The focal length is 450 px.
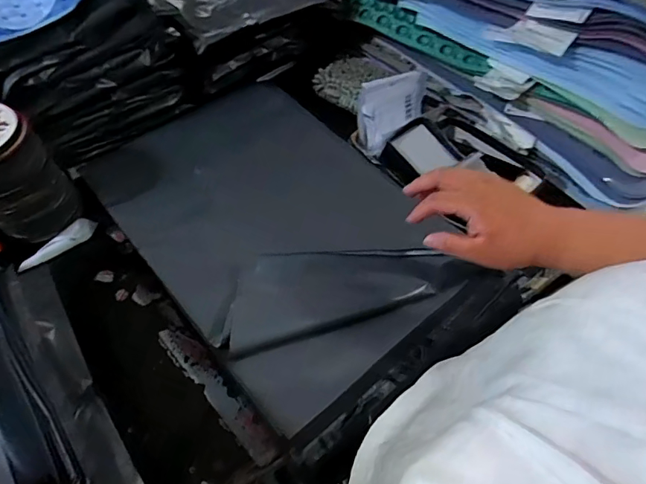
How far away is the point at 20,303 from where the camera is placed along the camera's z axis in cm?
54.4

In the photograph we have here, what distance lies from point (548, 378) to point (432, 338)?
389 millimetres

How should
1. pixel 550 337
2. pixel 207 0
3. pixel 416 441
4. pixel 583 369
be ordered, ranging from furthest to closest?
pixel 207 0, pixel 416 441, pixel 550 337, pixel 583 369

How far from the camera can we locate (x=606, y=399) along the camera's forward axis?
0.717 feet

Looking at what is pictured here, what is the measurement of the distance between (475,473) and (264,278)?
1.473ft

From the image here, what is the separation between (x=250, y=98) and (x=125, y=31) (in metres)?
0.240

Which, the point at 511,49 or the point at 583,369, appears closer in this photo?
the point at 583,369

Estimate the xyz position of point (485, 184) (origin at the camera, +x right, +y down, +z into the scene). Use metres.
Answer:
(0.154, -0.055, 0.442)

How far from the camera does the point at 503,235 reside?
1.398 feet

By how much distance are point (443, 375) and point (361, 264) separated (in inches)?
9.35

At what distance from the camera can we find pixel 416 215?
47.6cm

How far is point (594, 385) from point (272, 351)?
430 mm

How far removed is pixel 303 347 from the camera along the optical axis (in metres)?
0.609

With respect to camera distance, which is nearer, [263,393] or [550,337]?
[550,337]

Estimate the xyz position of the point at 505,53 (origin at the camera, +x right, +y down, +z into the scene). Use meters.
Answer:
(0.309, -0.320, 0.788)

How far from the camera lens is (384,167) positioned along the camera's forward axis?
0.806 m

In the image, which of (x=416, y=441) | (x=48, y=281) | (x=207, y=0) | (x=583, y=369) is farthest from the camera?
(x=207, y=0)

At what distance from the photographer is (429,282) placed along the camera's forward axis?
0.653 metres

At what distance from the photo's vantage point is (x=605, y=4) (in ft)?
2.201

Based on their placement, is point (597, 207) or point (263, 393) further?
point (597, 207)

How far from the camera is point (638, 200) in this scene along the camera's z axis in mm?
778

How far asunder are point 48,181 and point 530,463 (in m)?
0.715

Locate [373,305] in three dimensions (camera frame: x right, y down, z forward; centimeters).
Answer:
(7.0, 9.0, 64.1)
